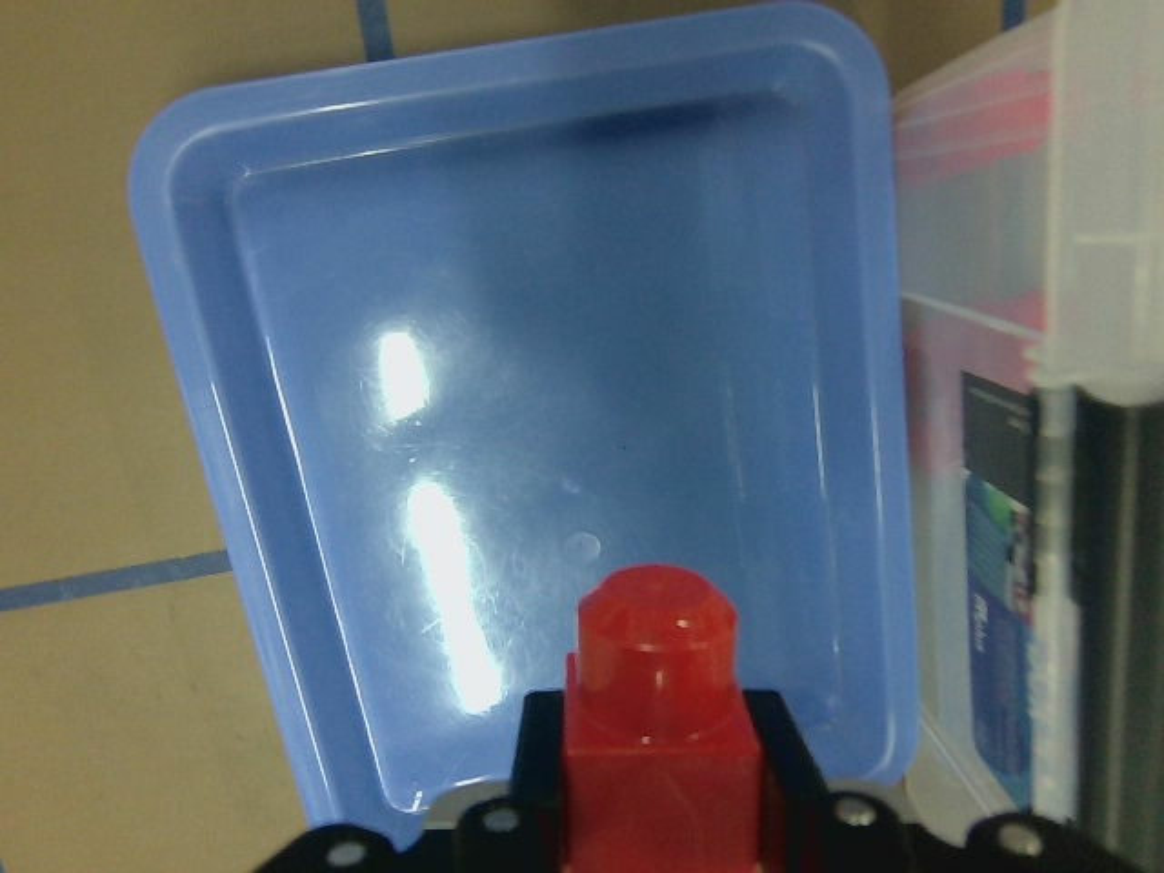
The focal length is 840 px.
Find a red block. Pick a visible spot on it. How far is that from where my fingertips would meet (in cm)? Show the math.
Where the fingertips would meet: pixel (652, 742), depth ≈ 16.0 cm
Red block: pixel (664, 762), depth ≈ 13.2 cm
Ahead = object depth − fingertip depth = 13.2 − 16.0 = -2.8 cm
Right of the fingertips ≈ 0.0 cm
Down from the fingertips ≈ -0.7 cm
Total distance = √(ahead² + right² + down²) = √((-2.8)² + 0.0² + (-0.7)²) = 2.9 cm
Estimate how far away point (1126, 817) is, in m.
0.207
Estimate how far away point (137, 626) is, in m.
0.349
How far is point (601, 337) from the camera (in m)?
0.339
